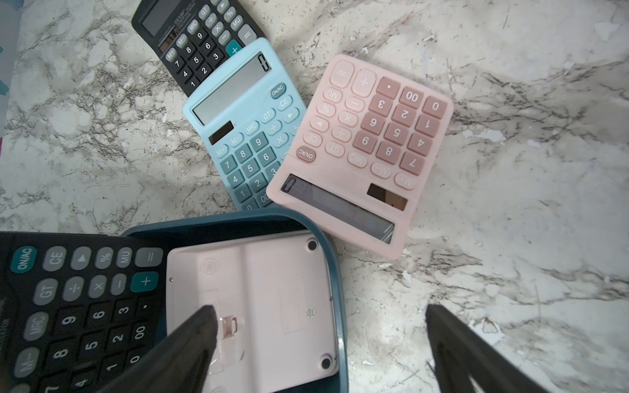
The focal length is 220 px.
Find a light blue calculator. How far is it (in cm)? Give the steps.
Position in the image: (245, 108)
Edge pixels: (209, 152), (302, 100)
Size in the image = √((302 - 209)² + (152 - 100)²) = 107 px
True size ≈ 10.8 cm
Distance from the camera = focal length × true size / size in the image = 220 × 10.8 / 107 = 22.2 cm
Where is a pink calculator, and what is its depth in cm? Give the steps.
Position in the image: (352, 175)
Edge pixels: (300, 127), (425, 180)
Size in the image = √((425 - 300)² + (180 - 127)²) = 136 px
True size ≈ 11.7 cm
Distance from the camera = focal length × true size / size in the image = 220 × 11.7 / 136 = 18.9 cm
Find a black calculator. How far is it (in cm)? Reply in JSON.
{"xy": [195, 31], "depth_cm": 25.6}
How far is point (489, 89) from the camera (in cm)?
19.3
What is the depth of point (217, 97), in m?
0.223
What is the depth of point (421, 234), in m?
0.201
